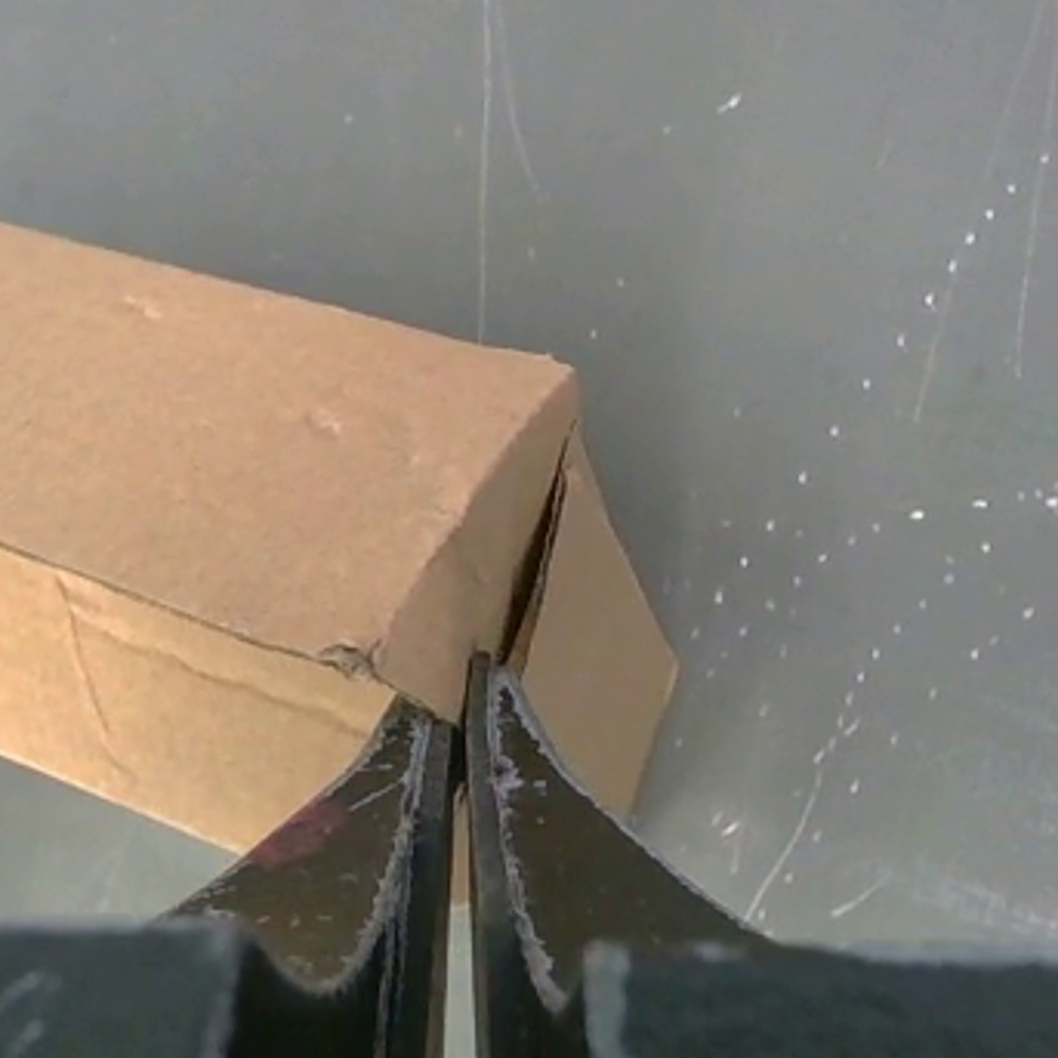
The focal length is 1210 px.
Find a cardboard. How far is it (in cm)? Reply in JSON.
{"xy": [131, 519], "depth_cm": 14.0}
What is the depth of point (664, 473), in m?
0.335
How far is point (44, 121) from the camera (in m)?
0.408
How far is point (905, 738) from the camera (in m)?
0.308
